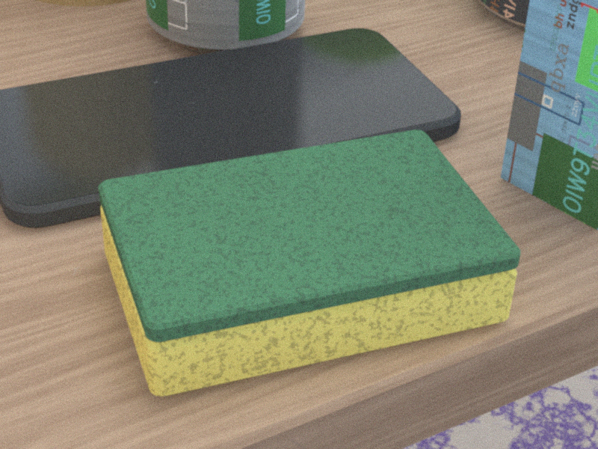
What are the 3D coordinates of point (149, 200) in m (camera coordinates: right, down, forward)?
(-0.041, -0.007, 0.304)

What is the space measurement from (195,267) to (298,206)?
0.04 metres

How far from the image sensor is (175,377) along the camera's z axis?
274 millimetres

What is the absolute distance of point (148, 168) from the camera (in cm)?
34.7

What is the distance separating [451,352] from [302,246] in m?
0.05

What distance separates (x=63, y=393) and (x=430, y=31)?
23.8 centimetres

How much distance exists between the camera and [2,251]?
1.065ft

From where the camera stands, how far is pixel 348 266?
28.3 centimetres

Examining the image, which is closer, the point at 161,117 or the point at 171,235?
the point at 171,235

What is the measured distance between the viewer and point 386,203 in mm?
306

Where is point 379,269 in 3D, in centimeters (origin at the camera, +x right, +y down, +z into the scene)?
(2.1, 1.2, 28.2)

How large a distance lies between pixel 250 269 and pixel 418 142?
0.08 meters

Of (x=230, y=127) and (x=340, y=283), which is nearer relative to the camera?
(x=340, y=283)

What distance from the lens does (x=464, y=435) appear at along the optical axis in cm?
120.0

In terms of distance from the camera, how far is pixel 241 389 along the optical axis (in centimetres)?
28.2

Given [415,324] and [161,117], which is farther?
[161,117]

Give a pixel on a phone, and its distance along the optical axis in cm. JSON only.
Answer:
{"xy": [204, 116], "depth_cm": 37.4}

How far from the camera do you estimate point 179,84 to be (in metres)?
0.39
